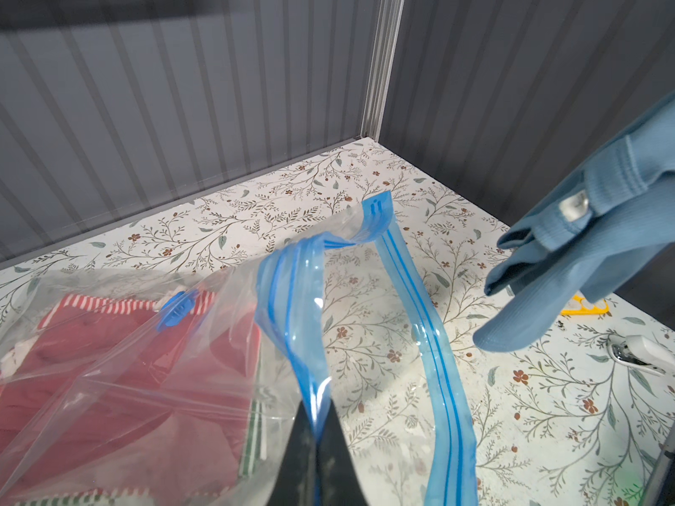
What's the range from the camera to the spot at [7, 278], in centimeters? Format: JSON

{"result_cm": 39.9}

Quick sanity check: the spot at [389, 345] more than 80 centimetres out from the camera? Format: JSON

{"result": false}

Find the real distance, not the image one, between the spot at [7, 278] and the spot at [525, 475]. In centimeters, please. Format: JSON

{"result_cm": 73.8}

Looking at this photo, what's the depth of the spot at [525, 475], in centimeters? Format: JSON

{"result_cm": 32.0}

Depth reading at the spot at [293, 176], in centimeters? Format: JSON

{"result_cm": 63.4}

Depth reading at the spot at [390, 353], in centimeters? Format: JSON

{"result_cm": 39.2}

